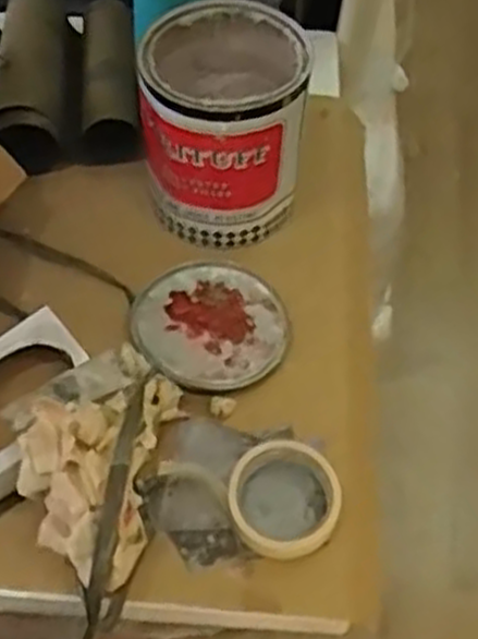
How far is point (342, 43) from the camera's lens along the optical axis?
116.6 cm

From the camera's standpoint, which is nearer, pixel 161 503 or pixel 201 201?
pixel 161 503

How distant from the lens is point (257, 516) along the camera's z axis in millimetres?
772

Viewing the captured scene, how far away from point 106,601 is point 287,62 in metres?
0.556

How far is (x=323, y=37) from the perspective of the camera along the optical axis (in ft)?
3.695

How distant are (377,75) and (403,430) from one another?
0.681 meters

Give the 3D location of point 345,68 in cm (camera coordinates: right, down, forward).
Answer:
(15.3, -35.8, 121.8)

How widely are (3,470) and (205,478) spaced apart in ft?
0.563

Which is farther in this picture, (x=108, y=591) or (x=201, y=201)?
(x=201, y=201)

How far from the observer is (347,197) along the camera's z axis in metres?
0.938

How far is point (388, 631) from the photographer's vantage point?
4.660ft

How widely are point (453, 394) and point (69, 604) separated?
1.066m

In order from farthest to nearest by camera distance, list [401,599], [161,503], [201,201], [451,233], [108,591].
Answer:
[451,233], [401,599], [201,201], [161,503], [108,591]

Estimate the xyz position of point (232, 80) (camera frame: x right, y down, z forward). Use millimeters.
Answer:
(-7, -261, 934)

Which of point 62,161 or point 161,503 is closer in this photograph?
point 161,503

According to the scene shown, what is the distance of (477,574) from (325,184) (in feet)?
3.053

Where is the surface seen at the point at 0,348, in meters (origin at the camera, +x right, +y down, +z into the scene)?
(-0.213, 0.025, 0.785)

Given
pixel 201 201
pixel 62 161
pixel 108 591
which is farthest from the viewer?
pixel 62 161

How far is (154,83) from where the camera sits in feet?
2.574

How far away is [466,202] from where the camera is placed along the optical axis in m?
1.963

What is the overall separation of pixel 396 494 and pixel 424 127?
941 mm

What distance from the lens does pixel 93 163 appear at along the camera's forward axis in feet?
3.254

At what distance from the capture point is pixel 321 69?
43.91 inches
